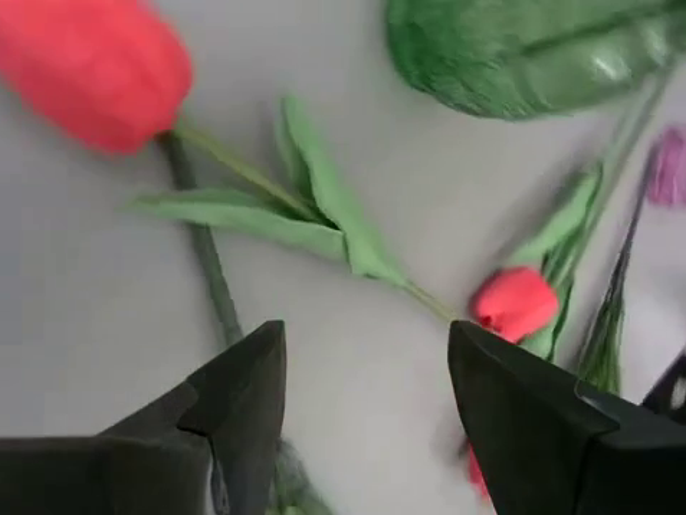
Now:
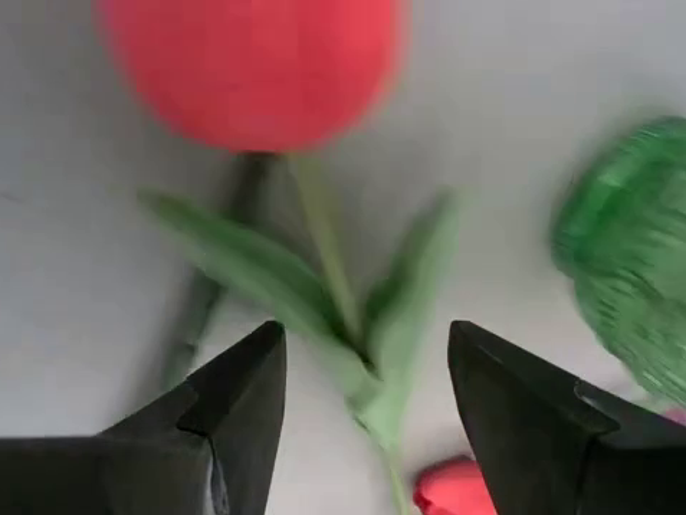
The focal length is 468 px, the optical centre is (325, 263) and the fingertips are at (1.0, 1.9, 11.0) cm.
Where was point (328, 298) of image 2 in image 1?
[276, 202]
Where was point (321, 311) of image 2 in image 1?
[276, 212]
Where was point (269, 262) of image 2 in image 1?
[225, 196]
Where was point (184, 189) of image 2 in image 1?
[145, 184]
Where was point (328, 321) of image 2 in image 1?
[286, 216]
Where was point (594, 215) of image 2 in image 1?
[404, 28]
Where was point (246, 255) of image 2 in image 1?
[205, 201]
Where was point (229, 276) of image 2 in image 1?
[204, 221]
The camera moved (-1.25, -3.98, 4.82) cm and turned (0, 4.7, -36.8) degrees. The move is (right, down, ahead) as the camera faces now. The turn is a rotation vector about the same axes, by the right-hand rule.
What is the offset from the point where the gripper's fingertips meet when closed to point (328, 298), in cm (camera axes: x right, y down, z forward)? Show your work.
In image 1: (276, 202)
Lens distortion: small
Without the rotation = (276, 202) rotated by (0, -4.7, 36.8) degrees = (286, 172)
Shift in y = 172 - 298 = -126 px
Pixels from centre = 172 - 263 = -91 px
Depth = (focal length * move down - pixels from centre * move ahead) / shift = (468 * (-3.98) - (-91) * 4.82) / (-126) = (-1862.64 - (-438.62)) / (-126) = -1424.02 / (-126) = 11.3 cm
Right of the camera = (x - centre x) * depth / focal length = (328 - 325) * 11.3 / 468 = 0.1 cm
Down from the camera = (y - centre y) * depth / focal length = (298 - 263) * 11.3 / 468 = 0.8 cm
Offset = (right, down, depth) - fingertips = (0.1, 0.8, 11.3) - (1.0, 1.9, 11.0) = (-0.9, -1.1, 0.3) cm
If I closed now, would that point be between the fingertips? maybe
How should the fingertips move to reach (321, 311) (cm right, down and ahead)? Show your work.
In image 1: (276, 212)
Lens distortion: small
Without the rotation = (276, 212) rotated by (0, -4.7, 36.8) degrees = (280, 180)
Shift in y = 180 - 311 = -131 px
Pixels from centre = 180 - 263 = -83 px
Depth = (focal length * move down - pixels from centre * move ahead) / shift = (468 * (-3.98) - (-83) * 4.82) / (-131) = (-1862.64 - (-400.06)) / (-131) = -1462.58 / (-131) = 11.2 cm
Right of the camera = (x - centre x) * depth / focal length = (321 - 325) * 11.2 / 468 = -0.1 cm
Down from the camera = (y - centre y) * depth / focal length = (311 - 263) * 11.2 / 468 = 1.1 cm
Offset = (right, down, depth) - fingertips = (-0.1, 1.1, 11.2) - (1.0, 1.9, 11.0) = (-1.1, -0.8, 0.2) cm
If I closed now, would that point be between the fingertips? yes
